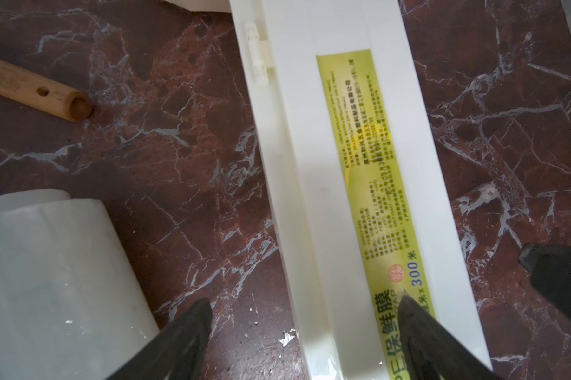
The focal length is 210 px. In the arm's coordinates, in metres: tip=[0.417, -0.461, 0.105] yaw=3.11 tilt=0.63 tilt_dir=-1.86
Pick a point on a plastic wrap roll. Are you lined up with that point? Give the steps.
Plastic wrap roll: pixel (76, 319)
Spot straight below the gripper: (301, 305)
Offset right in the image ~ -0.112 m
Offset up in the image ~ -0.010 m
Image right, in the arm's axes = (cos(yaw), sin(yaw)) = (cos(3.11), sin(3.11)) = (-1.000, 0.032)
Image up, in the arm's axes = (-sin(yaw), cos(yaw)) = (-0.032, -1.000)
Move = offset right * image right + offset up * image up = -0.112 * (-1.000, 0.032) + (-0.010) * (-0.032, -1.000) = (0.112, 0.006) m
New position = tip + move = (0.417, -0.461) + (0.112, 0.006) = (0.529, -0.455) m
Length of the move = sqrt(0.112**2 + 0.006**2) = 0.112 m
Lined up (within 0.02 m)? 0.112 >= 0.02, so no
